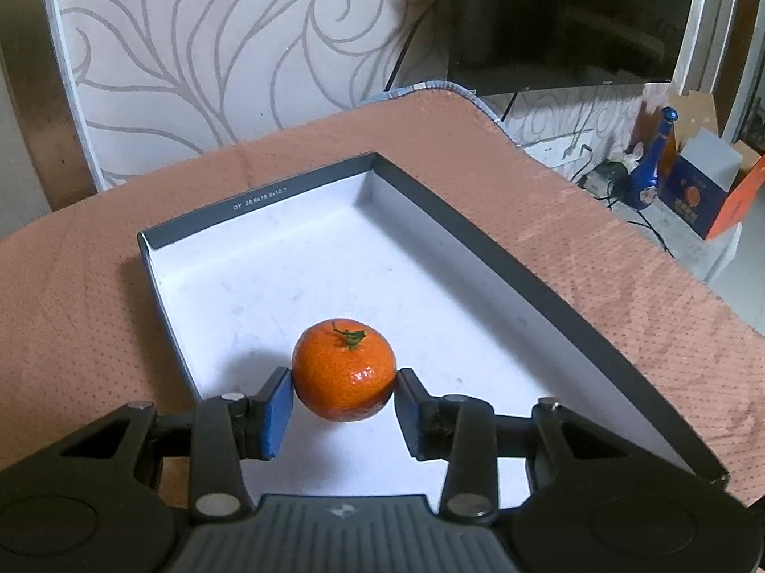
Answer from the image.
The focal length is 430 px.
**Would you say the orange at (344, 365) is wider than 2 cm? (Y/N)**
Y

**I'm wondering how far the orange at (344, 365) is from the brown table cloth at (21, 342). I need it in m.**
It's about 0.227 m.

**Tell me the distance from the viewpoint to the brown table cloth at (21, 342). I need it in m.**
It's about 0.220 m away.

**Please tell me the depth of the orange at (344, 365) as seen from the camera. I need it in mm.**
It's 146 mm away.

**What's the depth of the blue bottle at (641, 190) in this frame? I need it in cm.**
About 94.7 cm.

